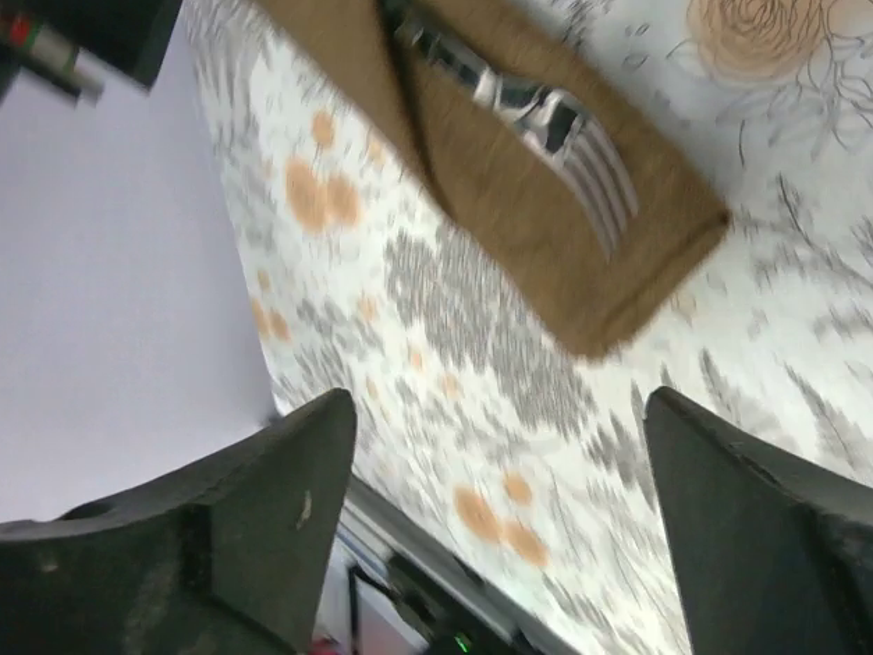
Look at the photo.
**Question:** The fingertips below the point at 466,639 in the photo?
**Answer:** No.

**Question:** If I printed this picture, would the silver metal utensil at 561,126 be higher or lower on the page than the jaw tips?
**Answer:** In the picture, the silver metal utensil at 561,126 appears higher than the jaw tips.

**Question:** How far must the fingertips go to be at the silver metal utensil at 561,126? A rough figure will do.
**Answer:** 0.09 meters away.

